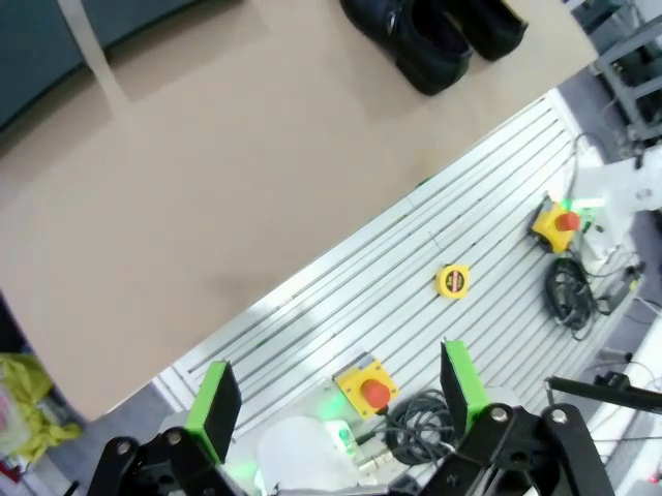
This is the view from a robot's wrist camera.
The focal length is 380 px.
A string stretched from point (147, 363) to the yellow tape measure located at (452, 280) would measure 0.503m.
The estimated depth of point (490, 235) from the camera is 0.684m.
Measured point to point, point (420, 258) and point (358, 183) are 0.227m apart.
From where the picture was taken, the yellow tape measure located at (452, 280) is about 0.642m away.
